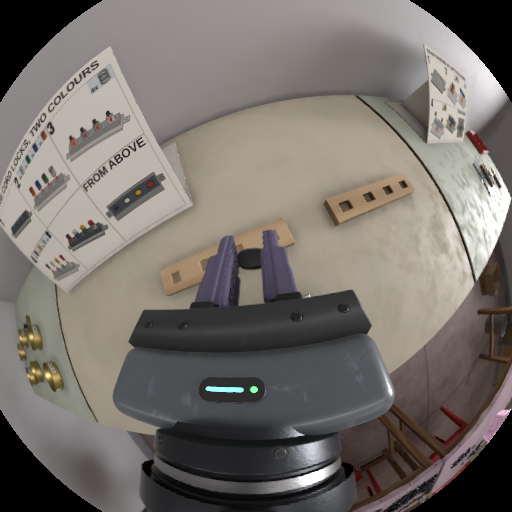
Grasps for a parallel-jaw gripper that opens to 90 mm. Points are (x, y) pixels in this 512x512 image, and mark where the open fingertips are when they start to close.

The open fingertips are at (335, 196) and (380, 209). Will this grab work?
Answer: No

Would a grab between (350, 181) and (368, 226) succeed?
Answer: Yes

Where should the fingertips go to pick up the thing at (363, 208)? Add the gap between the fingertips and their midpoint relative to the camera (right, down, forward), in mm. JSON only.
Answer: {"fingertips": [[366, 181], [385, 212]], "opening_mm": 63, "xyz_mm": [203, -100, 245]}

